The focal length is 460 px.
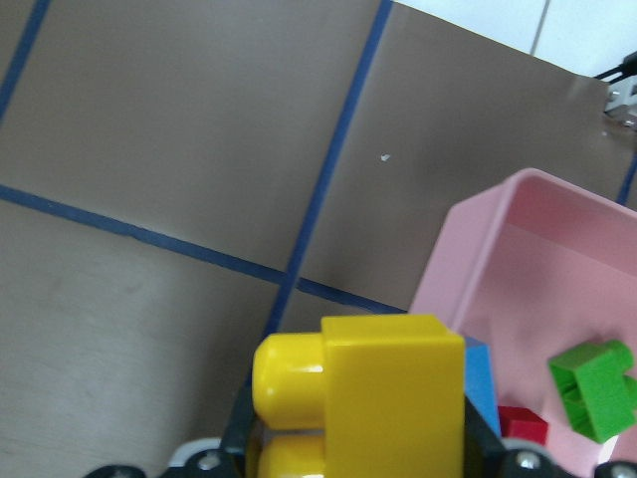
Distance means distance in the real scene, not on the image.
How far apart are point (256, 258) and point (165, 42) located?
176mm

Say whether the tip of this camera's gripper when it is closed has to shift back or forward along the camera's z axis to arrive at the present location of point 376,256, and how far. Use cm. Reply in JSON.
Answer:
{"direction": "forward", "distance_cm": 20.3}

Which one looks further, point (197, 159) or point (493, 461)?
point (197, 159)

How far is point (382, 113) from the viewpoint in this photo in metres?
0.367

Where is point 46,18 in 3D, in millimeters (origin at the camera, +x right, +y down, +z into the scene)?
(-200, -162, 334)

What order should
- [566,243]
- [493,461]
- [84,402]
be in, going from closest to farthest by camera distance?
[493,461]
[84,402]
[566,243]

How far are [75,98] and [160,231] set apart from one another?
0.376 feet

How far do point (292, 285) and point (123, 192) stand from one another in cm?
14.2

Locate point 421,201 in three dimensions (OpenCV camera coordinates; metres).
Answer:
(0.080, -0.031, 0.369)

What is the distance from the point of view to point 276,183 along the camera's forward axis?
1.163ft

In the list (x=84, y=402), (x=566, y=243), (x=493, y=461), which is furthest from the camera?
(x=566, y=243)

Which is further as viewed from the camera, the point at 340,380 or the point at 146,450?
the point at 146,450

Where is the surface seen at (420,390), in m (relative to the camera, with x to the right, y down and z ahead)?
(0.026, 0.039, 0.121)

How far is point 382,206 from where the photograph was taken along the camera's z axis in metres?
0.365

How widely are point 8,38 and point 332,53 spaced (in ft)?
0.777

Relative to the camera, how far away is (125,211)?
1.114ft

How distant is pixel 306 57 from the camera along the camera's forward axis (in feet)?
1.181

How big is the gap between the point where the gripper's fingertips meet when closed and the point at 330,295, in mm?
199

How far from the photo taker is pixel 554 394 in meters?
0.381

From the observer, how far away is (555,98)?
386mm

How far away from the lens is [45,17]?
334 mm

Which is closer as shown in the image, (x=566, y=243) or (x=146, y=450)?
(x=146, y=450)

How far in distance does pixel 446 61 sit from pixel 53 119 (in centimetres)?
30.4

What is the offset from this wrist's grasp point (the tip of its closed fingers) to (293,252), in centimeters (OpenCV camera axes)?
(-3.4, -4.9, 19.5)

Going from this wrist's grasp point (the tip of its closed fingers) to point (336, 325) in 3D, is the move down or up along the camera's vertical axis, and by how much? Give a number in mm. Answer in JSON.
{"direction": "up", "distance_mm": 33}

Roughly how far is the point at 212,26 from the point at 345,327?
30.1 cm

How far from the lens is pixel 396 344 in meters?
0.121
